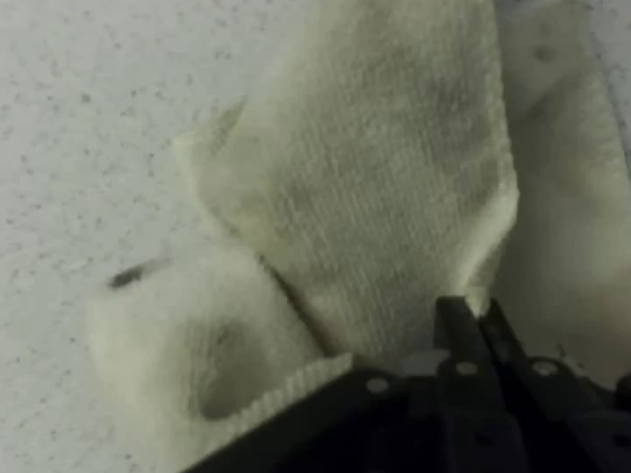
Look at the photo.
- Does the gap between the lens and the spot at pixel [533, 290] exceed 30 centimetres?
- no
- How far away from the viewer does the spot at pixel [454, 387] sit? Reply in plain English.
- Looks like 11.9 centimetres.
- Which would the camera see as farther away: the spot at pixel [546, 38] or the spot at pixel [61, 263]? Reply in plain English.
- The spot at pixel [61, 263] is farther.
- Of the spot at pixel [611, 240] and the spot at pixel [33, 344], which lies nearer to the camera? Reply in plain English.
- The spot at pixel [611, 240] sits closer.
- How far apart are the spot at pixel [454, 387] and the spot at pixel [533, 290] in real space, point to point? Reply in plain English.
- About 10.2 centimetres.
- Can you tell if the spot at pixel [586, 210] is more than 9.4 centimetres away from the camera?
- yes
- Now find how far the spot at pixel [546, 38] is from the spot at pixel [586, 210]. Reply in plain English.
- It's about 5.5 centimetres.
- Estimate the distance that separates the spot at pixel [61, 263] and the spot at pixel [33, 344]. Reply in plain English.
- ~3.4 centimetres
